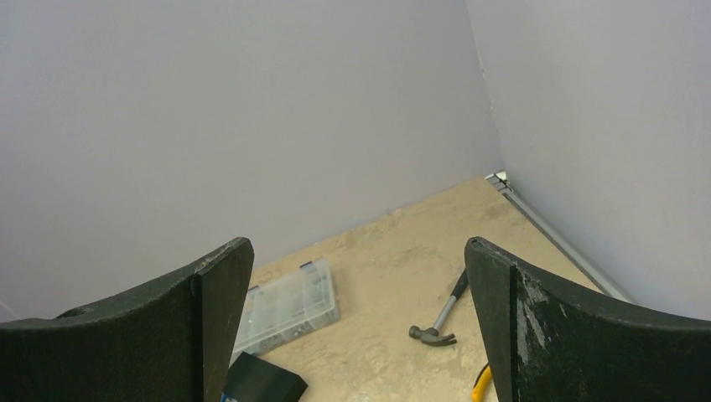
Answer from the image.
- the spot at [407, 206] camera range (centimeters): 81.9
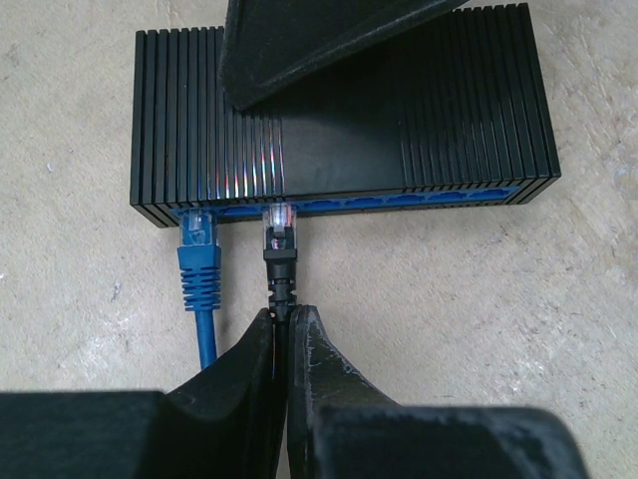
- the spot at [628, 224] camera range (centimeters): 16.0
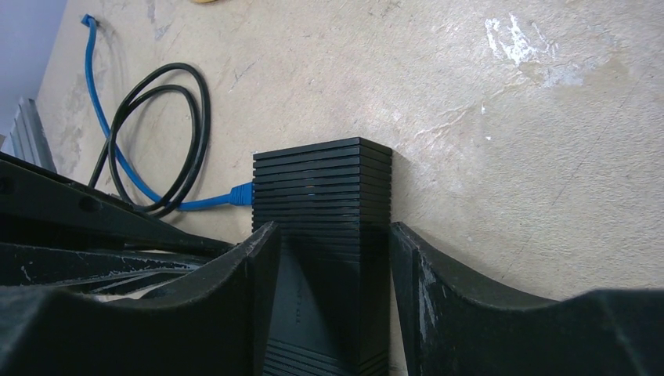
- the spot at [568, 229] camera range (centimeters): 11.6
